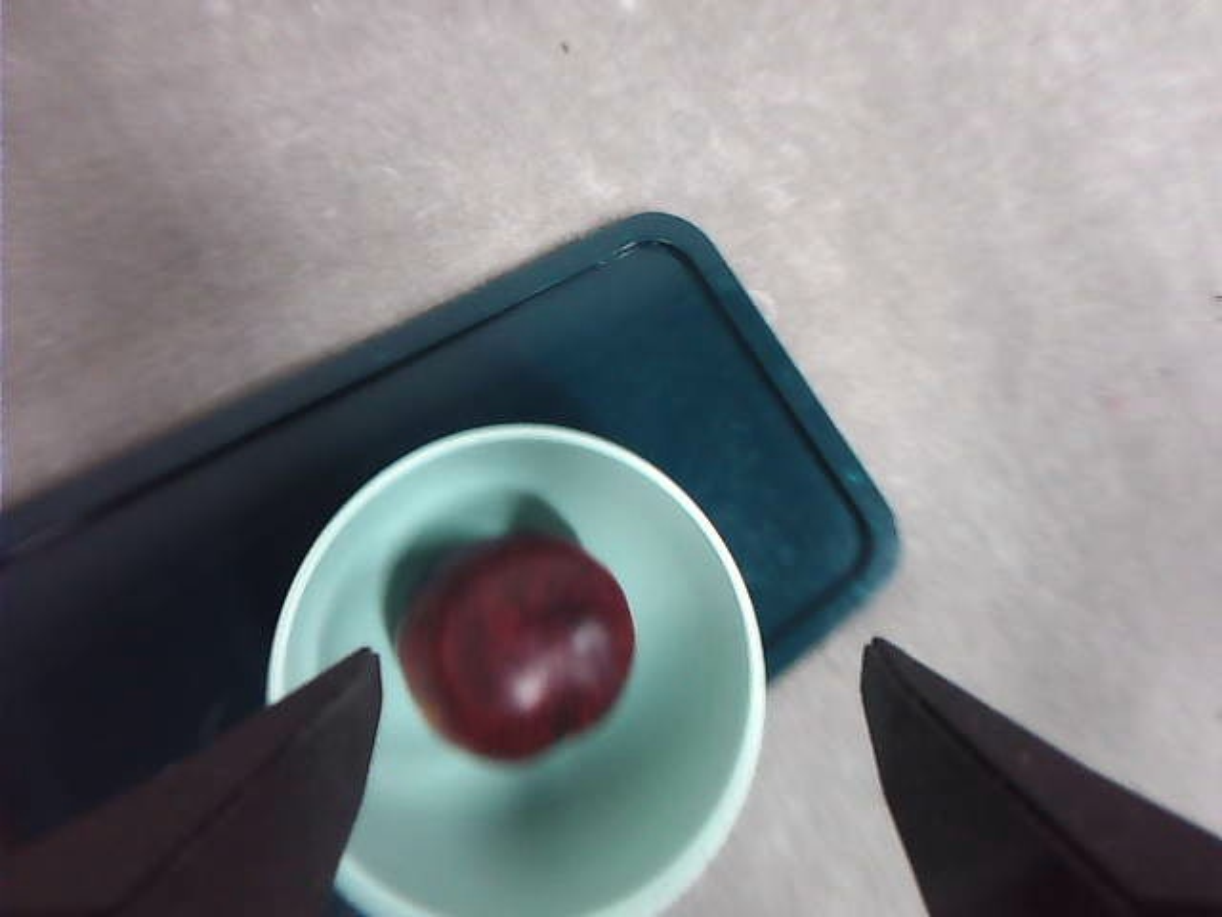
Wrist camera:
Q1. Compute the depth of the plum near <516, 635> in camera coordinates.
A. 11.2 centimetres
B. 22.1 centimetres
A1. B

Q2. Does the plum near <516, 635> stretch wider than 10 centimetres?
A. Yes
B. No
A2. B

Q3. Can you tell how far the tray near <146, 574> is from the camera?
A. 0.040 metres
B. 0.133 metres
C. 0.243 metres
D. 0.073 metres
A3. C

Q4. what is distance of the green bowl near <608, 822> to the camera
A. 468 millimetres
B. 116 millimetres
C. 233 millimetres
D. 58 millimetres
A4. C

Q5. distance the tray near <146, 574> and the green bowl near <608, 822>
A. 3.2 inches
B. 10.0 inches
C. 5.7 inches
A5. C

